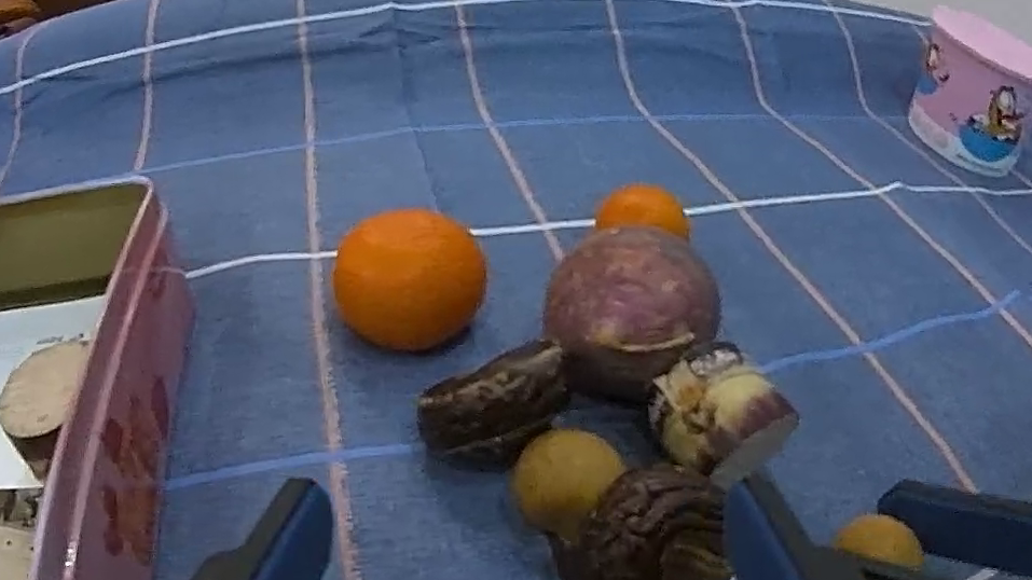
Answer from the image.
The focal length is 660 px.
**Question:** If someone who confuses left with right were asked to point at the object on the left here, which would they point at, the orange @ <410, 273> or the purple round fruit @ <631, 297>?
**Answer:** The purple round fruit

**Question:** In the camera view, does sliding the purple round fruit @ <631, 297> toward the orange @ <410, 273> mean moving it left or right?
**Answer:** Left

